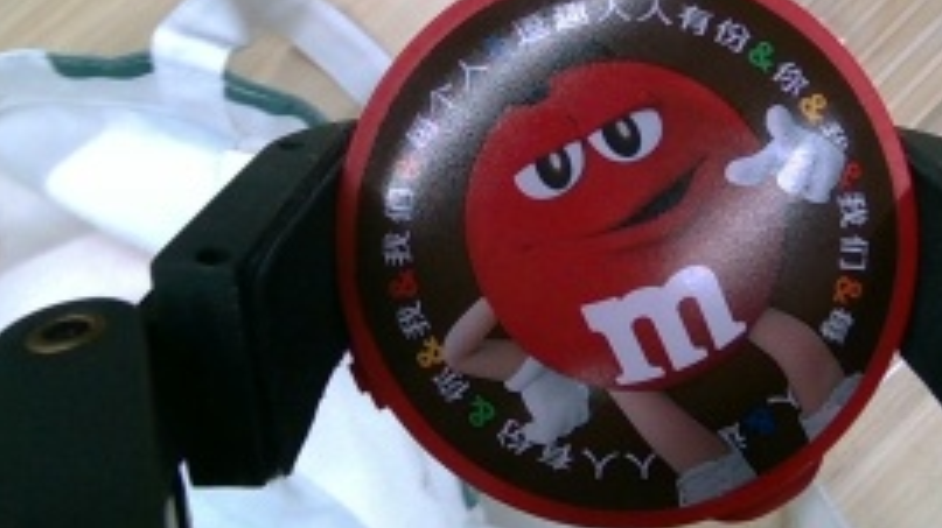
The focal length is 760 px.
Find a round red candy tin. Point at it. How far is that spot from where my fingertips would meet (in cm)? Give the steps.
Where the fingertips would meet: at (632, 218), depth ≈ 11.2 cm
Round red candy tin: at (628, 204), depth ≈ 7.3 cm
Forward = object depth - fingertip depth = 7.3 - 11.2 = -3.9 cm
Right of the fingertips ≈ -0.4 cm
Down from the fingertips ≈ -0.4 cm
Distance = √(forward² + right² + down²) = √((-3.9)² + (-0.4)² + (-0.4)²) = 3.9 cm
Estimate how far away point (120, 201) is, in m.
0.261
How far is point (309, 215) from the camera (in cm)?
7.6
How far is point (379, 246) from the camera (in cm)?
7.5
